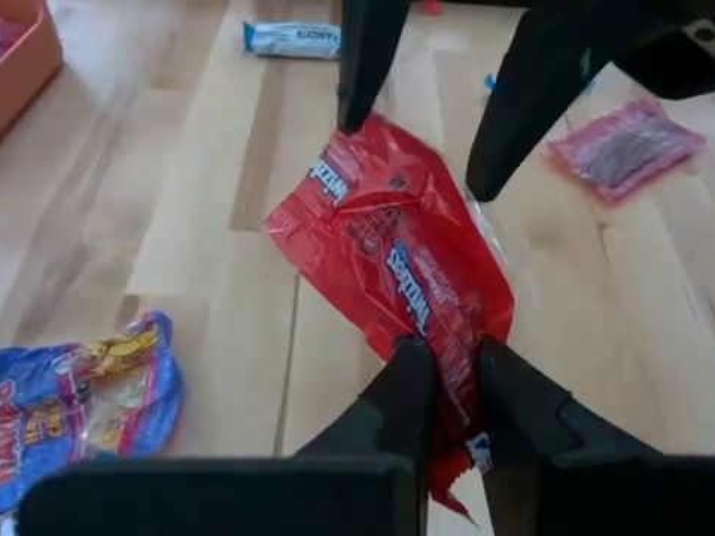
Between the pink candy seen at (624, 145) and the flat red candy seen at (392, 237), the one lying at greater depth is the pink candy.
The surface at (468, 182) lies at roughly 12.4 centimeters from the camera.
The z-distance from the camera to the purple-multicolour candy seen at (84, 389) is 21.7 centimeters.
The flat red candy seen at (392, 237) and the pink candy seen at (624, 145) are 28.1 centimeters apart.
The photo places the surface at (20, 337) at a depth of 24.2 centimeters.
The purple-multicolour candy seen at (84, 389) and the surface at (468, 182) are 18.8 centimeters apart.
